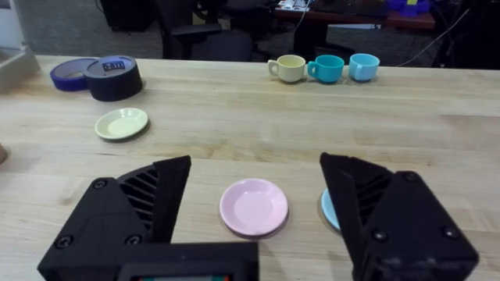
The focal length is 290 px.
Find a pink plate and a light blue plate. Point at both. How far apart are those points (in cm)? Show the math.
Pink plate: pixel (254, 203), depth ≈ 34.0 cm
Light blue plate: pixel (325, 209), depth ≈ 32.8 cm
Offset in the image plane ≈ 8.2 cm
Depth offset = 34.0 − 32.8 = 1.2 cm
Straight-line distance = √(offset in the image plane² + depth offset²) = √(8.2² + 1.2²) = 8.3 cm
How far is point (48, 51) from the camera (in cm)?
261.0
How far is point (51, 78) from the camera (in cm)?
54.1
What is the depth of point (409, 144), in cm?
43.1
